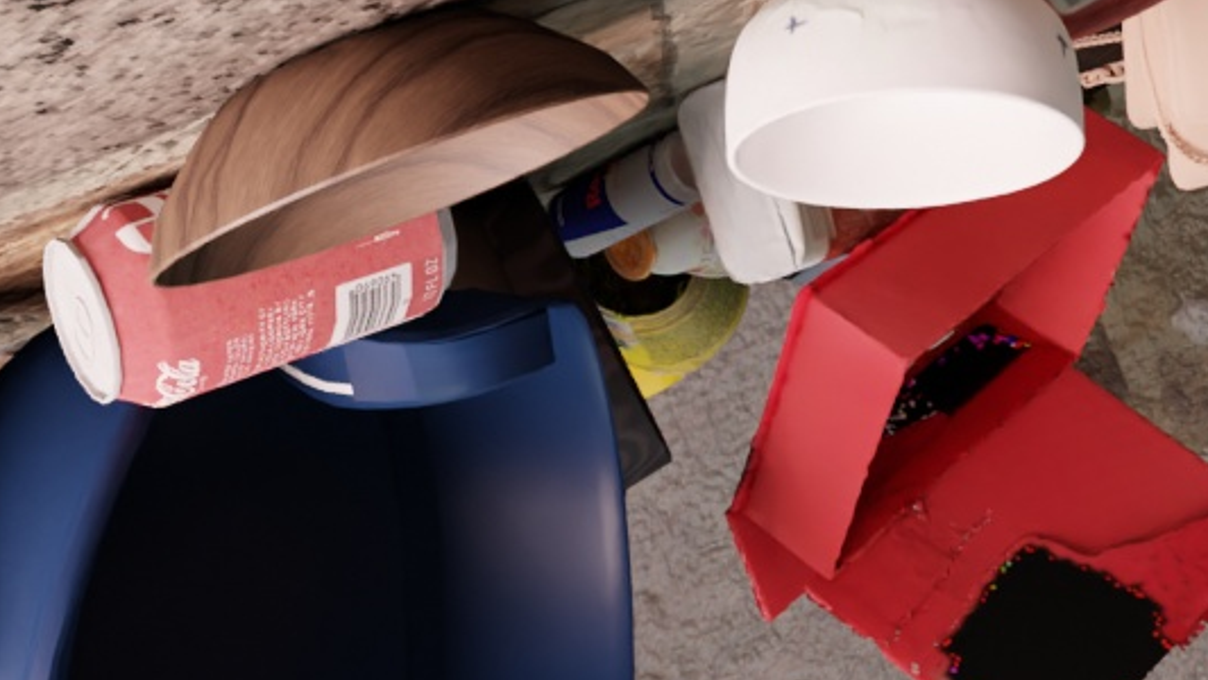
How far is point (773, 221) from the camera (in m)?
0.846
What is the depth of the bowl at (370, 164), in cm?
47.1
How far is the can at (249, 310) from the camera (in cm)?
54.2
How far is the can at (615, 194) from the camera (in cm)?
90.9
